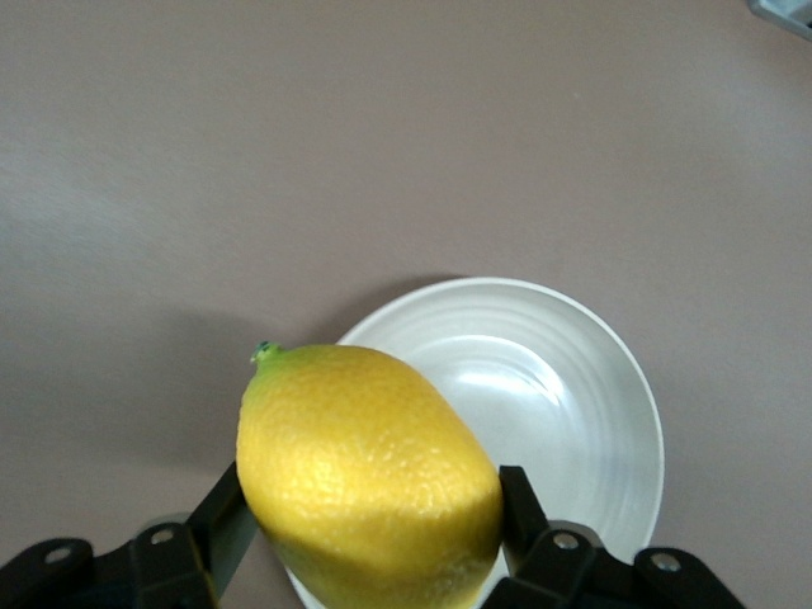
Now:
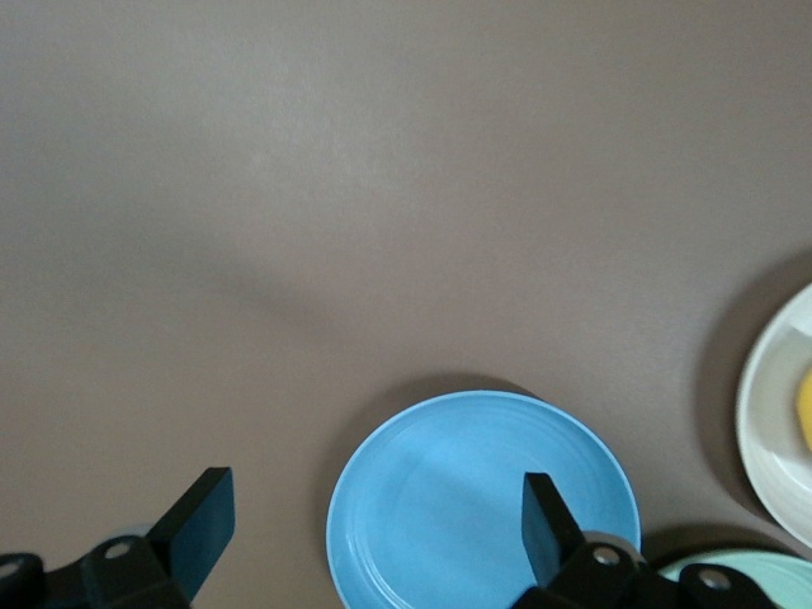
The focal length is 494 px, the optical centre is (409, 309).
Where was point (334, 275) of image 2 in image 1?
out of view
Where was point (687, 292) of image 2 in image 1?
[207, 412]
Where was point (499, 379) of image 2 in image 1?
out of view
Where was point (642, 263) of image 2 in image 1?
[130, 396]
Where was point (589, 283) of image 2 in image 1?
[63, 448]
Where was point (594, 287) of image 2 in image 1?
[72, 451]
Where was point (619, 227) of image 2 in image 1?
[78, 361]
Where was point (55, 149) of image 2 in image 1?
out of view
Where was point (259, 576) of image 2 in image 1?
out of view
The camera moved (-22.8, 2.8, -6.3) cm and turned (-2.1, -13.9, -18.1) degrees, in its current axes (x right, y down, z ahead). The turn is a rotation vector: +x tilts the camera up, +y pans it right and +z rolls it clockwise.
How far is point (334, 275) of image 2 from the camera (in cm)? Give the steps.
Match in image 1: out of view, so can't triangulate
Estimated depth: about 32.5 cm
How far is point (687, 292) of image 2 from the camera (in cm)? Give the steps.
Match in image 1: (207, 412)
Lens distortion: small
With the camera's turn undone = (207, 412) rotated by (2.1, 13.9, 18.1) degrees = (318, 342)
Disparity in x = 318 - 687 = -369 px
Pixels from centre = 318 - 409 = -91 px
Depth = (focal length * move right - pixels from centre * move ahead) / disparity = (494 * (-22.8) - (-91) * (-6.3)) / (-369) = (-11263.2 - 573.3) / (-369) = -11836.5 / (-369) = 32.1 cm
